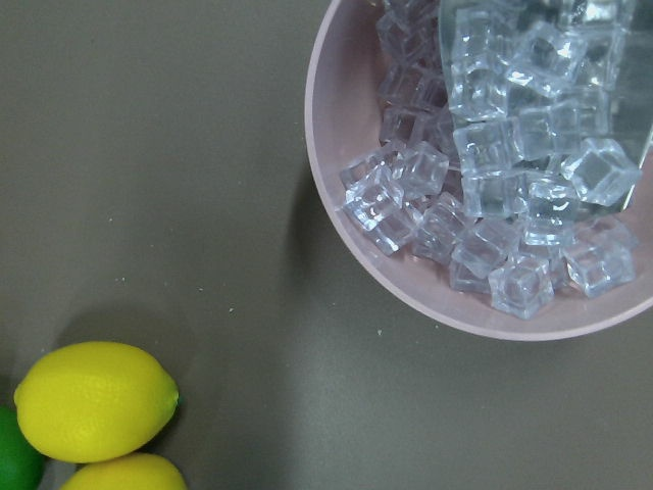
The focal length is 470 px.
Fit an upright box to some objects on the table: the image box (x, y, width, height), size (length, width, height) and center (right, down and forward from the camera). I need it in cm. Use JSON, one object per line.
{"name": "yellow lemon", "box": [14, 342, 165, 120], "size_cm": [8.2, 6.1, 6.2], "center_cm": [-13.3, 8.9, 28.8]}

